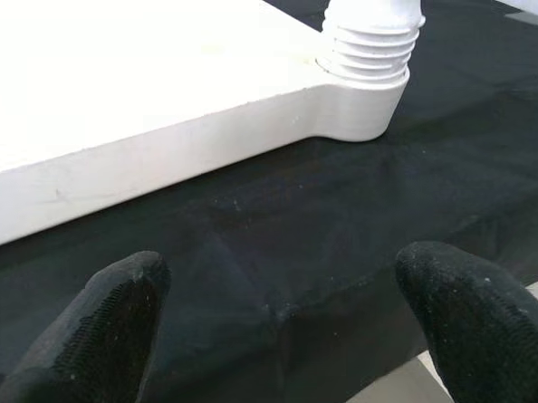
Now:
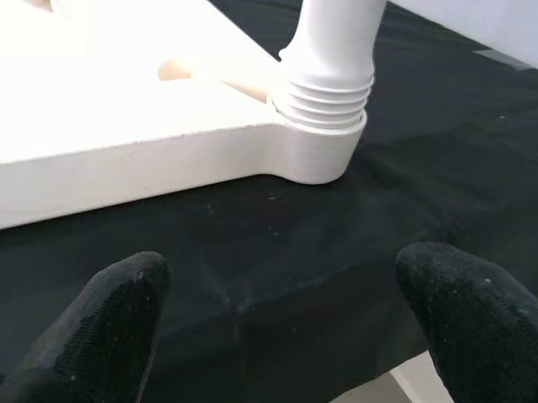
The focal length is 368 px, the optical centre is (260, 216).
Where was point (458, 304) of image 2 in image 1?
on the gripper
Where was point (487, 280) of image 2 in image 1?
on the gripper
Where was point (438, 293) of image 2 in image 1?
on the gripper
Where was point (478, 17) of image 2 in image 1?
out of view
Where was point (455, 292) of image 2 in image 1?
on the gripper
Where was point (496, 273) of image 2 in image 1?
on the gripper
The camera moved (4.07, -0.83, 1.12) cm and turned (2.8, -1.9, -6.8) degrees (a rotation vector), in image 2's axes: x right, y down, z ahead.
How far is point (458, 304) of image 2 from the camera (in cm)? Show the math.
In image 1: it moves with the camera, so can't triangulate
Depth ≈ 7.5 cm
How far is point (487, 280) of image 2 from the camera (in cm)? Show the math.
In image 1: it moves with the camera, so can't triangulate
Depth ≈ 7.3 cm
